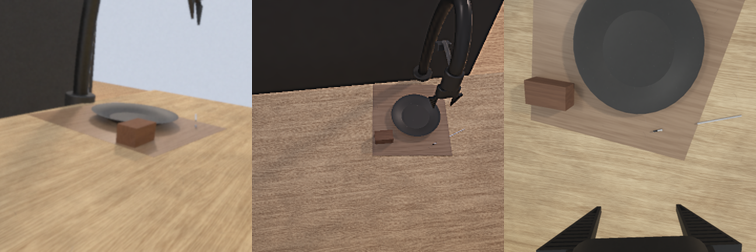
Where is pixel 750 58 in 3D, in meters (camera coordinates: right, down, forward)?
(0.198, -0.110, 0.335)

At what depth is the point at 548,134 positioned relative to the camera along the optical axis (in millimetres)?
454

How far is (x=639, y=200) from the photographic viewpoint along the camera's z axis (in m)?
0.484

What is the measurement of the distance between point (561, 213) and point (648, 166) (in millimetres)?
270

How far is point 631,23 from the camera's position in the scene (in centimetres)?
34.2

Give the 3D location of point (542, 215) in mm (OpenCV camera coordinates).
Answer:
(-227, 232, 554)

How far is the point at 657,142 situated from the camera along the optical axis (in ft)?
1.376

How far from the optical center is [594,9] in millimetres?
332

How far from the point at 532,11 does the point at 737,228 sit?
1.979 feet

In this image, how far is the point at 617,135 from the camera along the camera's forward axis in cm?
42.9

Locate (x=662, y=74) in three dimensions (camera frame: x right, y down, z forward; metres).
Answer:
(0.057, -0.089, 0.364)

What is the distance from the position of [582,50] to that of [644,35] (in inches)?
4.22

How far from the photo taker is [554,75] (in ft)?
1.317

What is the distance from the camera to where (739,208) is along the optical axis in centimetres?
44.9

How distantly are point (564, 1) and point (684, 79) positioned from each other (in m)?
0.235

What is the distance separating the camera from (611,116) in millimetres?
415

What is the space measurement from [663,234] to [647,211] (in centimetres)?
8.1
